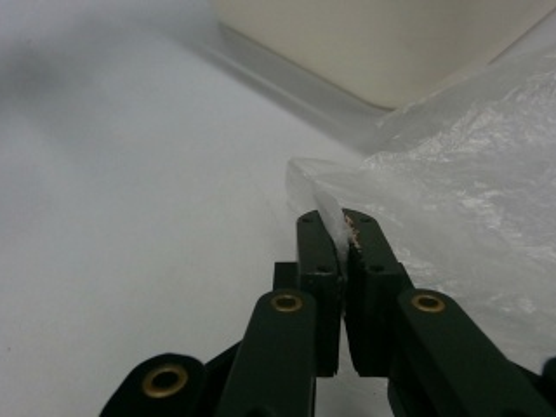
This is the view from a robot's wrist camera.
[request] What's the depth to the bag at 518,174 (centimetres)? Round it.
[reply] About 14cm.
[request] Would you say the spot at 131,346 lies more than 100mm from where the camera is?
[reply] yes
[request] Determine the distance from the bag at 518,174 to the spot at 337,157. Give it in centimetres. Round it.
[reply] That's roughly 7cm.
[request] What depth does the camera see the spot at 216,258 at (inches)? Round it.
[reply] Maybe 6in.
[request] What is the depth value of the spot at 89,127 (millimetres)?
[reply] About 221mm.
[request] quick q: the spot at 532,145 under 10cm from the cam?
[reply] no
